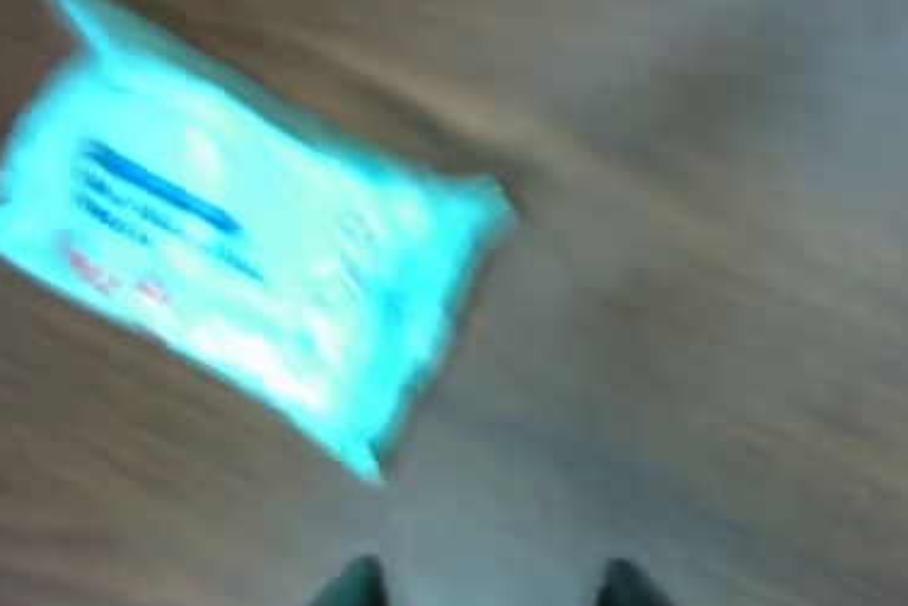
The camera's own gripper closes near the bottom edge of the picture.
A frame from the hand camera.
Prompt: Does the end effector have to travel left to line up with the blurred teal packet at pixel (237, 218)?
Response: yes

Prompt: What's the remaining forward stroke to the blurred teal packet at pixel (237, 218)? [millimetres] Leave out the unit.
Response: 108

